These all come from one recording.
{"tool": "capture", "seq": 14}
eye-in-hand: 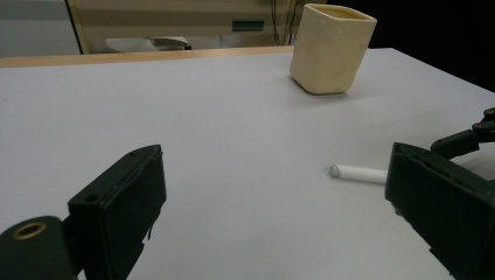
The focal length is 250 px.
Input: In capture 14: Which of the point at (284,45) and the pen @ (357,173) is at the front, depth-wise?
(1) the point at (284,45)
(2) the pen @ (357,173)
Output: (2)
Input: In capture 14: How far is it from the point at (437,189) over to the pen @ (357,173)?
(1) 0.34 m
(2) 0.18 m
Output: (2)
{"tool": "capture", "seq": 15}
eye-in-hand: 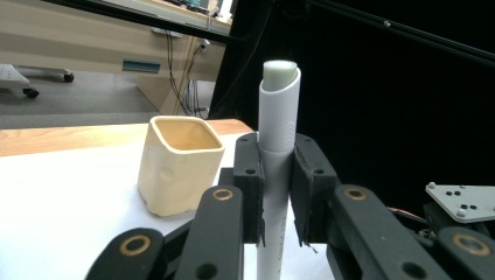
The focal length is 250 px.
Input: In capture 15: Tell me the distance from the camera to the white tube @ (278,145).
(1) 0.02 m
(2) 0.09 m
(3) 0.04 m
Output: (2)
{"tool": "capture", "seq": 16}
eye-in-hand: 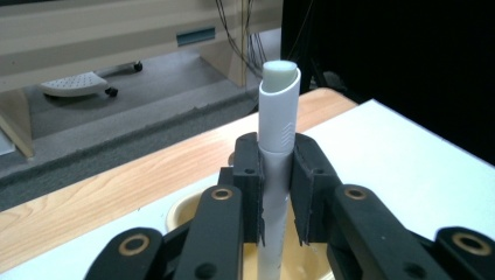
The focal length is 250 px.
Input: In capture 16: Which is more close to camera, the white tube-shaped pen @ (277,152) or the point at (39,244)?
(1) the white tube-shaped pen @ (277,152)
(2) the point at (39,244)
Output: (1)
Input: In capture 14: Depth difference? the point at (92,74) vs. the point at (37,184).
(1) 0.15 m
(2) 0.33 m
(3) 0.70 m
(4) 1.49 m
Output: (1)
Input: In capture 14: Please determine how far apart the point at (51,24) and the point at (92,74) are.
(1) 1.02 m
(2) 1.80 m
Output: (1)
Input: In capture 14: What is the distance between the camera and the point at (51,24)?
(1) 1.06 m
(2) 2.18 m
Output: (1)
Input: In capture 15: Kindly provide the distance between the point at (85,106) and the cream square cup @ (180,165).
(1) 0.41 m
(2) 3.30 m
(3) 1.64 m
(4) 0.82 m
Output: (3)
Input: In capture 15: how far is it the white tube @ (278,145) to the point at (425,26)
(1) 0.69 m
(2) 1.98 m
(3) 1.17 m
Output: (3)
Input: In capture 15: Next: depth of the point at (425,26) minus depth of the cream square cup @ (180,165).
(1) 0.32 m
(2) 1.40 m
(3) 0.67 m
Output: (3)
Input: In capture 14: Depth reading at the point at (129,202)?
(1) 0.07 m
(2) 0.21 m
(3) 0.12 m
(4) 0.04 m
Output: (1)
